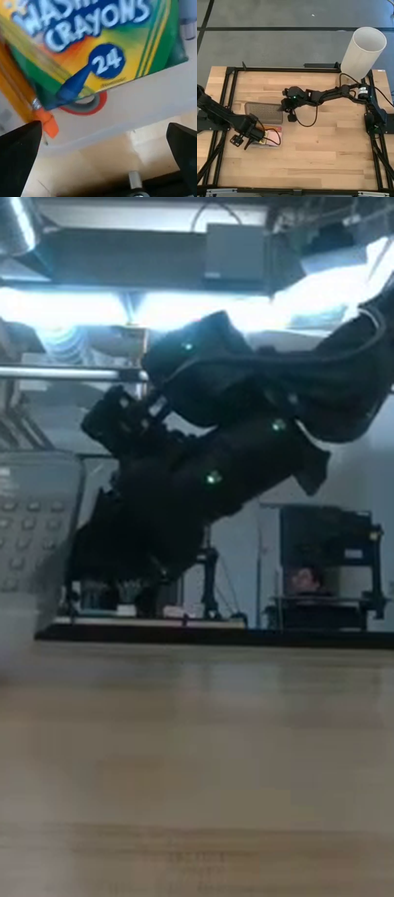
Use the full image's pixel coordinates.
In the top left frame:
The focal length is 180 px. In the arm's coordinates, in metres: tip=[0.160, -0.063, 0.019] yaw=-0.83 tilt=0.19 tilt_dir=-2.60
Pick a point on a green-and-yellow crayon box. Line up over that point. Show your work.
Green-and-yellow crayon box: pixel (92, 38)
Going straight down, the gripper lands at: (103, 102)
Gap right in the image ≈ -0.007 m
Gap up in the image ≈ 0.054 m
Image right, in the arm's axes = (cos(yaw), sin(yaw)) = (cos(-0.83), sin(-0.83)) = (0.675, -0.738)
Image up, in the arm's axes = (-sin(yaw), cos(yaw)) = (0.738, 0.675)
Move = gap right · image right + gap up · image up = -0.007 · (0.675, -0.738) + 0.054 · (0.738, 0.675) = (0.035, 0.042) m
Goal = tip + move = (0.160, -0.063) + (0.035, 0.042) = (0.195, -0.021) m
Distance to move = √(0.035² + 0.042²) = 0.055 m
Lined up to begin with (within 0.02 m)? 0.055 ≥ 0.02, so no
